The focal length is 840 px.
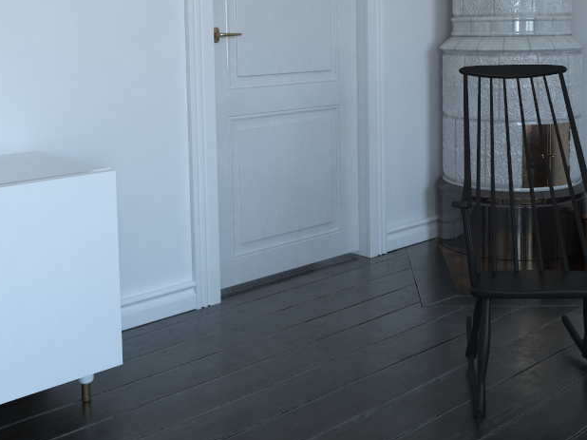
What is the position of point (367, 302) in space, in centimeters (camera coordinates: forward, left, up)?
(358, -31, -34)

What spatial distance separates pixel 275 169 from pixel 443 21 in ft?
4.37

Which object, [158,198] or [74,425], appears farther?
[158,198]

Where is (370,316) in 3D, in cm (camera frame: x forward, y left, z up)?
(341, -31, -38)

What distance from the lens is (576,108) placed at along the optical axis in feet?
13.4

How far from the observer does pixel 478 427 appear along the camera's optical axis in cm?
241

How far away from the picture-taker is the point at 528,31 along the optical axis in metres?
3.92

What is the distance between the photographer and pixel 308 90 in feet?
12.7

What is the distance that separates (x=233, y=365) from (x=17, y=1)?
1458mm

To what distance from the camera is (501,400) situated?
105 inches

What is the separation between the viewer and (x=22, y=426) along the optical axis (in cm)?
261

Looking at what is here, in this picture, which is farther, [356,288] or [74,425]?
[356,288]

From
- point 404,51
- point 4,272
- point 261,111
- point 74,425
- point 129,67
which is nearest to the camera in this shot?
point 4,272

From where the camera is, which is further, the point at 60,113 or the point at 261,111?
the point at 261,111

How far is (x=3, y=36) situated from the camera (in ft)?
9.29

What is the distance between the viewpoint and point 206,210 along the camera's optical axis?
11.5ft

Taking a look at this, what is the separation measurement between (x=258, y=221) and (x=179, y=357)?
0.91m

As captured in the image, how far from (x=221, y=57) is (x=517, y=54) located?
1.44 metres

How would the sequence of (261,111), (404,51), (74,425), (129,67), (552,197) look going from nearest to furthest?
(74,425)
(552,197)
(129,67)
(261,111)
(404,51)

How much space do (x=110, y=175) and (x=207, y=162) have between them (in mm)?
918

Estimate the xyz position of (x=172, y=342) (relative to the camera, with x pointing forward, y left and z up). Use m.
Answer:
(3.21, 0.45, -0.44)

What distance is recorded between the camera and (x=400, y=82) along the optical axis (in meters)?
4.22

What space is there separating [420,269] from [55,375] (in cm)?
196
